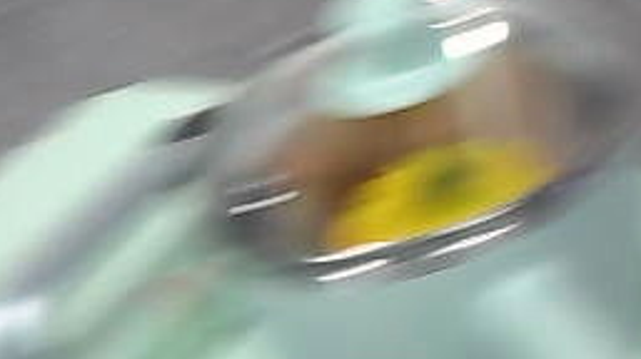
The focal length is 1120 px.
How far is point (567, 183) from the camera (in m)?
0.334
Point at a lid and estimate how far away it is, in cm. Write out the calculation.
Position in the image: (442, 113)
Opposite edges: (219, 187), (630, 49)
Span in pixels = √((630 - 219)² + (187 - 49)²) = 434 px
Real span ≈ 14.7 cm
Depth = focal length × real span / span in pixels = 1120 × 14.7 / 434 = 37.9 cm
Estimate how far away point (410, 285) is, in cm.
32.9
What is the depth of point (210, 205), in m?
0.371
